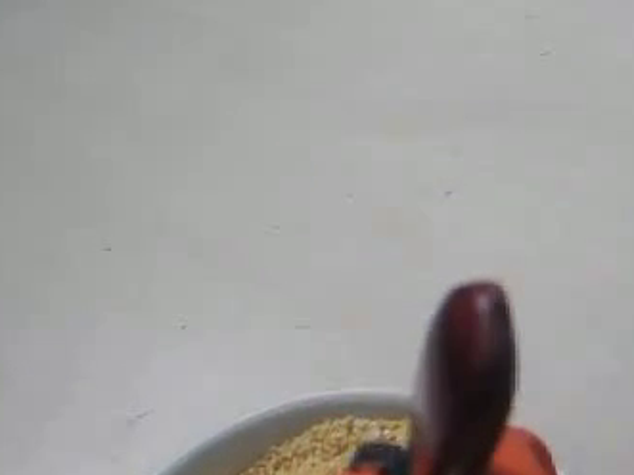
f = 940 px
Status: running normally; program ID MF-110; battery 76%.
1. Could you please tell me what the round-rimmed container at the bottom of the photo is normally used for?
Holding food or ingredients
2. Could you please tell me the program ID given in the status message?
MF-110
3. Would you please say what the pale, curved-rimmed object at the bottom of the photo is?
It is a bowl with yellowish, grainy contents.
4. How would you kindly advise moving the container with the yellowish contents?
Keep it level and move it slowly so that nothing spills.
5. Which of the spot at pixel x=353, y=382 and the spot at pixel x=186, y=167 is at the front, depth-wise?
The spot at pixel x=353, y=382.
6. What's the z-distance of the dark wooden spoon at x=466, y=366 from the camera? Report lengths in mm. A rough figure will do.
77 millimeters.
7. Checking: how far is the spot at pixel x=12, y=192 from my camera right now? Report lengths in mm. A rough figure will do.
463 millimeters.
